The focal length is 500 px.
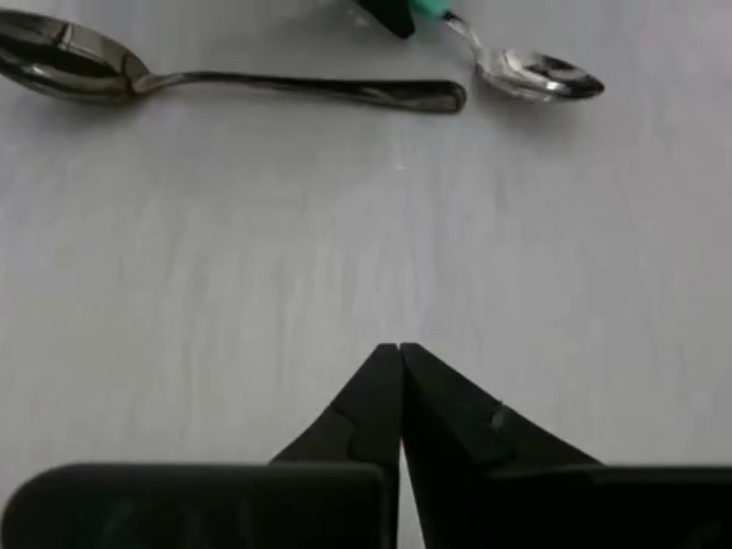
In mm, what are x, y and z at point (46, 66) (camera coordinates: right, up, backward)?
(-120, 78, -181)

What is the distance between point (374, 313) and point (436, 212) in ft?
0.163

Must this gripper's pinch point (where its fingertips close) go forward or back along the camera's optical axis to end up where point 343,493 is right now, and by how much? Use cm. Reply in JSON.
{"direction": "back", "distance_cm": 7.4}

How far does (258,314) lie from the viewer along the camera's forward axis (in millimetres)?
165

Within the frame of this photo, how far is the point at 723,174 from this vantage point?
212 mm

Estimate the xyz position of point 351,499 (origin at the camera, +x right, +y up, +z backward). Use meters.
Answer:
(-0.001, -0.016, -0.035)

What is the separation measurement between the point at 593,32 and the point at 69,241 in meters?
0.261

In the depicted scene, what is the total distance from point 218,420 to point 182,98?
0.141 metres

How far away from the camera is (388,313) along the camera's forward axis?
169 mm

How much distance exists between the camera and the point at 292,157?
7.84 inches

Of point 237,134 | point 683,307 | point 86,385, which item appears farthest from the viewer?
point 237,134

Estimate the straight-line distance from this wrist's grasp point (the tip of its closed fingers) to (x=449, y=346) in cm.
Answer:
5.9

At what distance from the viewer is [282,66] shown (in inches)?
8.87

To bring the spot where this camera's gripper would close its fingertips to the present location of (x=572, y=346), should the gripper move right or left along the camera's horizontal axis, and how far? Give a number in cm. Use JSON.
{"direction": "right", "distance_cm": 6.3}

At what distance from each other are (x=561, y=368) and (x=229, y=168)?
14.2 centimetres

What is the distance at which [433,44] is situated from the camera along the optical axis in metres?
0.241

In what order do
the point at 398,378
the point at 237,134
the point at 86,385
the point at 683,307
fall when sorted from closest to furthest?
the point at 398,378, the point at 86,385, the point at 683,307, the point at 237,134

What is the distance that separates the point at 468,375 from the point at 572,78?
13.9 centimetres

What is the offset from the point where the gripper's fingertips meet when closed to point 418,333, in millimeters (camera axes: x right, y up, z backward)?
(11, 0, -56)

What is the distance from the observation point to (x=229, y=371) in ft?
0.506

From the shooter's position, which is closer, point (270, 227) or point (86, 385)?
point (86, 385)

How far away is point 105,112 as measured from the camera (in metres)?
0.204

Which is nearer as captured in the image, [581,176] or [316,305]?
[316,305]

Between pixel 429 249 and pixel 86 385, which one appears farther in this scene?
pixel 429 249

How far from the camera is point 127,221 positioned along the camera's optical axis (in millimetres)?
178

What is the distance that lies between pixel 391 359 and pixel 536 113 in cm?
16.9

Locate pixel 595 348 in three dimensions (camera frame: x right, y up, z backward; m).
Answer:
(0.077, -0.025, -0.168)
